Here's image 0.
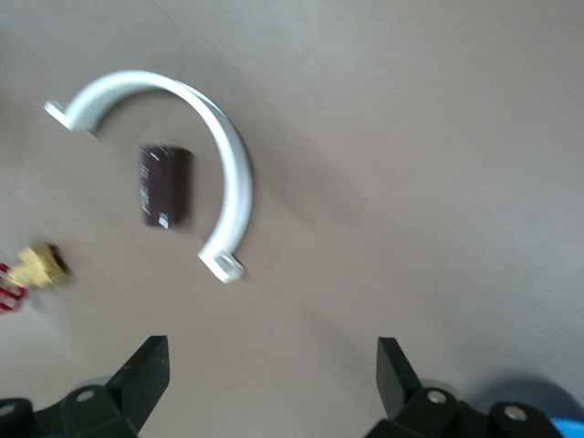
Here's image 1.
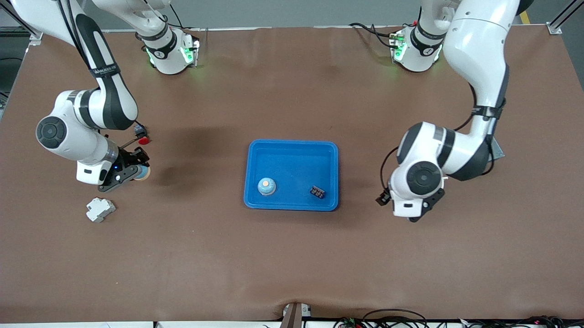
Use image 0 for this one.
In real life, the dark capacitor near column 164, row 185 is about 61 mm long.
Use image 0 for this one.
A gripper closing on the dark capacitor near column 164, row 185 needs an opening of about 36 mm.
